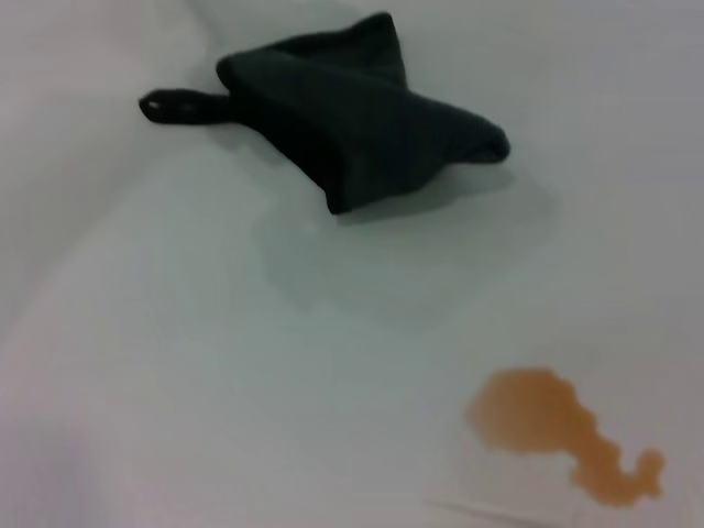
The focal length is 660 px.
camera range to the dark rag located at (352,121) - 28.0 centimeters.
depth at the spot at (300,385) - 25.3 centimeters.
lens-to-spot at (501,355) distance - 25.8 centimeters.
